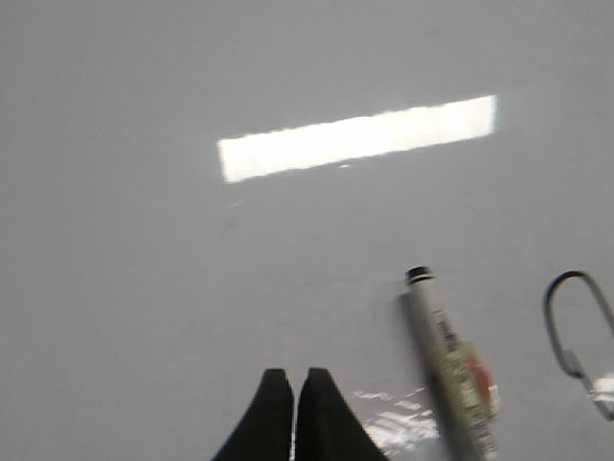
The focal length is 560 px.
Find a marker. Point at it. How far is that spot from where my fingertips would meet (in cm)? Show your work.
Where the fingertips would meet: pixel (293, 409), depth ≈ 11.6 cm
Marker: pixel (468, 385), depth ≈ 31.7 cm
Ahead = object depth - fingertip depth = 31.7 - 11.6 = 20.1 cm
Right of the fingertips ≈ 9.8 cm
Down from the fingertips ≈ 4.3 cm
Distance = √(ahead² + right² + down²) = √(20.1² + 9.8² + 4.3²) = 22.8 cm
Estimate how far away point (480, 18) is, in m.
0.41
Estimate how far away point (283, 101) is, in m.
0.38
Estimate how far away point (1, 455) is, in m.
0.30
